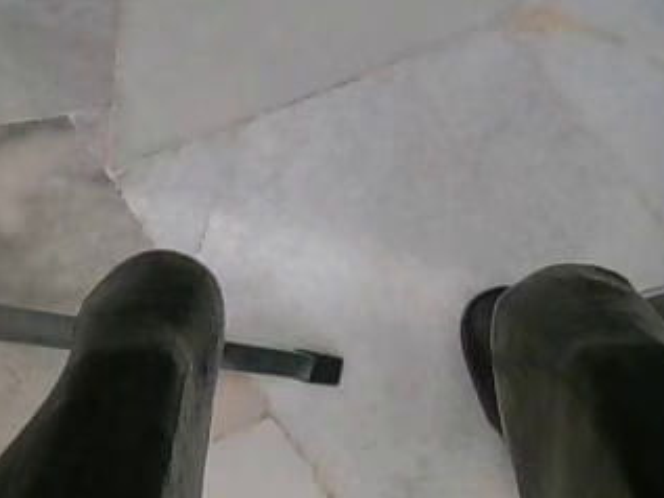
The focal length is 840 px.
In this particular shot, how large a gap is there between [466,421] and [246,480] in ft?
0.538

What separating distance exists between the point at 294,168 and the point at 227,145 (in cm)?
5.4

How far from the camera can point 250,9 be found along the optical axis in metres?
0.637

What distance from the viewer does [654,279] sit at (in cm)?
60.3

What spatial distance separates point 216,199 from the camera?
2.046 feet

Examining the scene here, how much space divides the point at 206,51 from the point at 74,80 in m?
0.105

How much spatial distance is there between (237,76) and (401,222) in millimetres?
165

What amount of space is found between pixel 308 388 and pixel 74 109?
0.277 metres

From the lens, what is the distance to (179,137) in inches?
24.81

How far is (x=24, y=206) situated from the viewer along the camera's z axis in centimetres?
63.2

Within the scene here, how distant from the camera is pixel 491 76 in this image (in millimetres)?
622

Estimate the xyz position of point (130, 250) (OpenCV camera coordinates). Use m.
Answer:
(-0.151, 0.002, 0.621)

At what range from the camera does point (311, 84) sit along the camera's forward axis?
628 millimetres

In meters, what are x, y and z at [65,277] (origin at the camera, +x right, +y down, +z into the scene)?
(-0.201, 0.022, 0.624)

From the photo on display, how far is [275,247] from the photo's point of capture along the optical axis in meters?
0.618

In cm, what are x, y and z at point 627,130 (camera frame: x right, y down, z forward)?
(21.1, -8.4, 61.3)

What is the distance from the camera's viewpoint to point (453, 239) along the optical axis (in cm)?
61.2

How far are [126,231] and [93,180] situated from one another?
47mm
